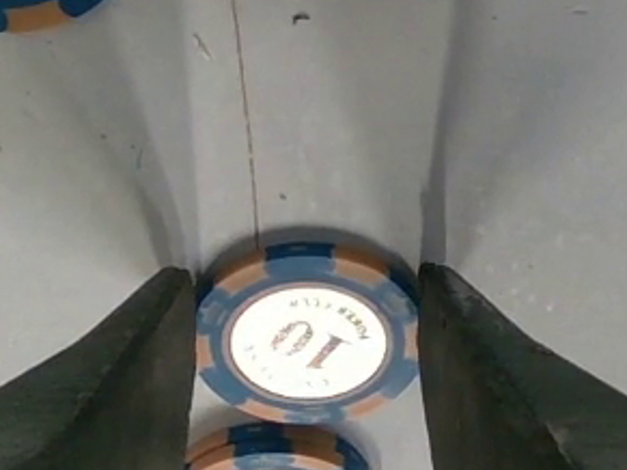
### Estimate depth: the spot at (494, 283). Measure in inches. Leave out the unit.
6

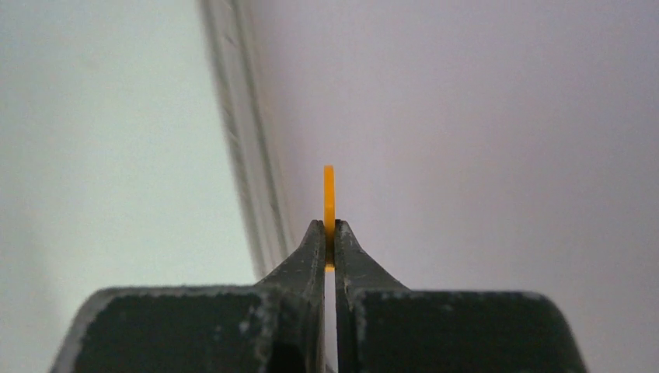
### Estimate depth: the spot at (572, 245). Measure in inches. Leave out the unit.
17

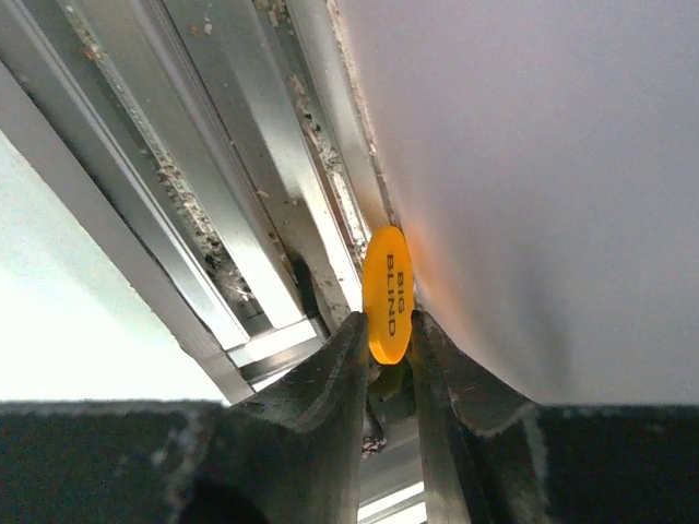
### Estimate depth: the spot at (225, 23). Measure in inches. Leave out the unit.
5

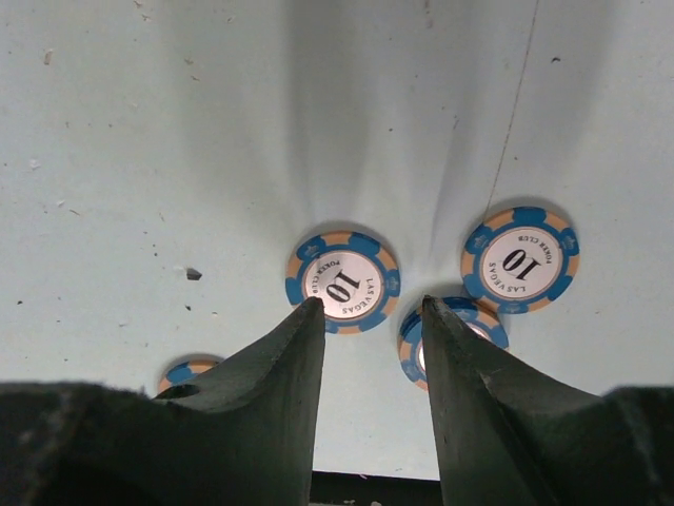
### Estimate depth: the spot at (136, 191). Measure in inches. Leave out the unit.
6

